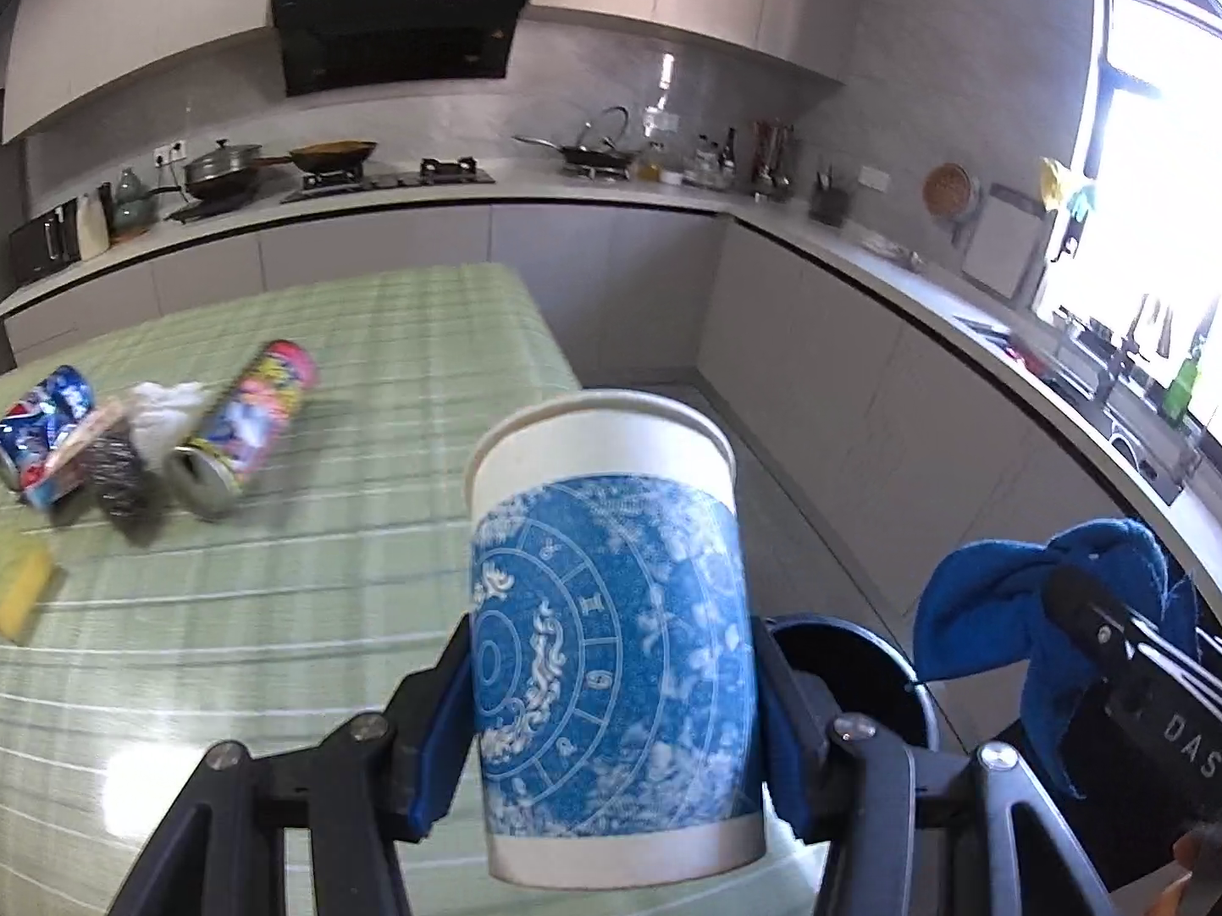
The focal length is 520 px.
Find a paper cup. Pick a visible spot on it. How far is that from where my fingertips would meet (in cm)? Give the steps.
Where the fingertips would meet: pixel (608, 630), depth ≈ 13.1 cm
Paper cup: pixel (611, 647), depth ≈ 7.8 cm
Forward = object depth - fingertip depth = 7.8 - 13.1 = -5.3 cm
Right of the fingertips ≈ 0.1 cm
Down from the fingertips ≈ -1.1 cm
Distance = √(forward² + right² + down²) = √((-5.3)² + 0.1² + (-1.1)²) = 5.4 cm
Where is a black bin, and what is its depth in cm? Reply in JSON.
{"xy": [878, 672], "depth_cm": 46.7}
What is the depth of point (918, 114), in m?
1.22
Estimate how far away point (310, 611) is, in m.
0.20
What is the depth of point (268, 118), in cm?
122.3
